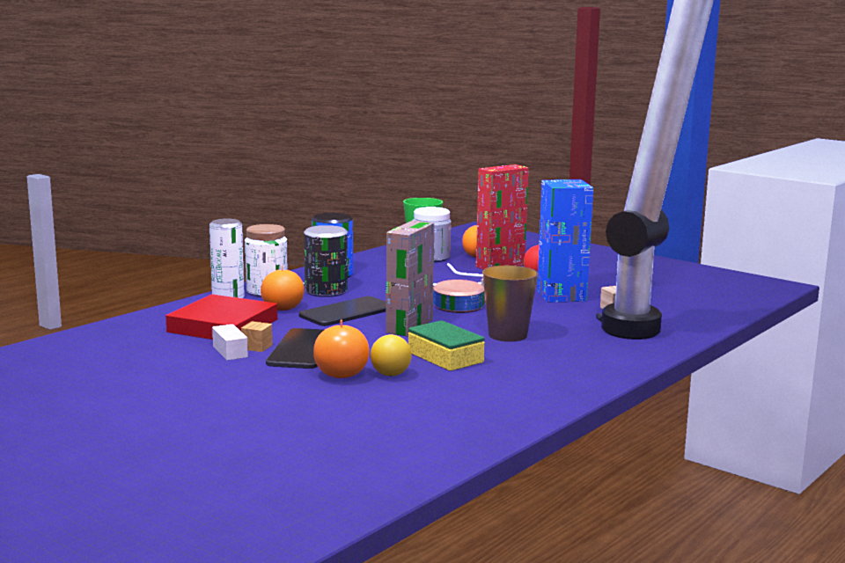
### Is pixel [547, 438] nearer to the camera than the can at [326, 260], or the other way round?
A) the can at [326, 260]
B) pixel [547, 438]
B)

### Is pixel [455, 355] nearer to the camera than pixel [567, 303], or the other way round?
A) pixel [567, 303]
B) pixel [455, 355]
B)

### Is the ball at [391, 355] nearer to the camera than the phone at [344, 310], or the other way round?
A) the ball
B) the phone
A)

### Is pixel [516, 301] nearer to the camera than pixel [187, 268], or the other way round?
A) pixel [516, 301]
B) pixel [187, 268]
A)

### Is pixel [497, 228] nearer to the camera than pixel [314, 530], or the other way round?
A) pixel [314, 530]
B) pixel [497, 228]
A)

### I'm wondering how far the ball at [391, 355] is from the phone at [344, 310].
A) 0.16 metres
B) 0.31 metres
B)

